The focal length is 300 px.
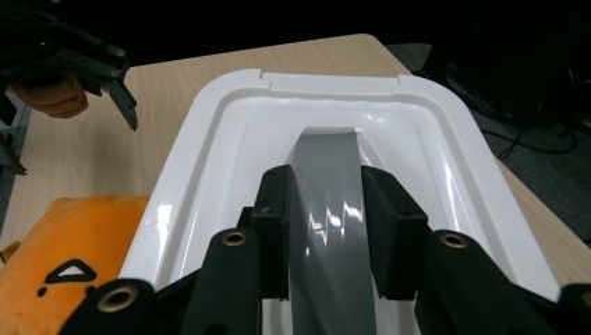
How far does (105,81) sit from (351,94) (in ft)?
0.68

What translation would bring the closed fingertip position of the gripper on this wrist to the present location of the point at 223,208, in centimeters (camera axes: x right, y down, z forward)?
(-4.4, 1.4, 3.6)

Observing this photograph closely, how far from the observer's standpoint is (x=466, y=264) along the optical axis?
0.207 feet

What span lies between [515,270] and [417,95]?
12.4cm

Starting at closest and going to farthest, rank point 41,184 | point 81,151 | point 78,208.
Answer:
point 78,208
point 41,184
point 81,151

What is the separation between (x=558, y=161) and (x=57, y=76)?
1.83 m

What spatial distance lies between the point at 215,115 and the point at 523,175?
5.165 feet

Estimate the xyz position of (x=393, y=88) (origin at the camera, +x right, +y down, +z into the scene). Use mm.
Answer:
(66, -53, 203)

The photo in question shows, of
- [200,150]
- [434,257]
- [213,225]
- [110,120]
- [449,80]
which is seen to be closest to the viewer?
[434,257]

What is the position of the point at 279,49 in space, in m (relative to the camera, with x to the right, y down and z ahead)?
(-0.030, -0.224, 0.577)

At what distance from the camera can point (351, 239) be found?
8.8 cm

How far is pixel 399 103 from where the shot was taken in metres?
0.20

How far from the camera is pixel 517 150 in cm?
143.5

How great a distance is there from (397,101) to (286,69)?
36.7 centimetres

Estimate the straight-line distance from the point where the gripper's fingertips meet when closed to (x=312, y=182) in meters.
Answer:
0.01

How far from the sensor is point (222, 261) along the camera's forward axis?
0.06 metres

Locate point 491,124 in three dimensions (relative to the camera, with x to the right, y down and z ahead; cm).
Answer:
(99.8, -21.6, 153.3)

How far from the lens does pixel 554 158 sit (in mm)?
1413

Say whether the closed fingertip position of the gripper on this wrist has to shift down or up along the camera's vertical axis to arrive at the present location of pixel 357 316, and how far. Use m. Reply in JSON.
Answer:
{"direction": "down", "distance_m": 0.032}

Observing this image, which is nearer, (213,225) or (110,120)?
(213,225)

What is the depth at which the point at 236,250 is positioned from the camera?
0.217 feet

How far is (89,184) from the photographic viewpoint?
0.36 metres

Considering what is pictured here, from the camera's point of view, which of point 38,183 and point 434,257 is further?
point 38,183

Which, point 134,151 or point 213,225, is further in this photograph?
point 134,151

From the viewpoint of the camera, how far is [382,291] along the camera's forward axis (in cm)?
8.1

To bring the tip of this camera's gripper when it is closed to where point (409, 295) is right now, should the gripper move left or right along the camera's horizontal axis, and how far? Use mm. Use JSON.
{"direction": "right", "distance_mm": 21}

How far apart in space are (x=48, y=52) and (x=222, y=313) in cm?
29.4
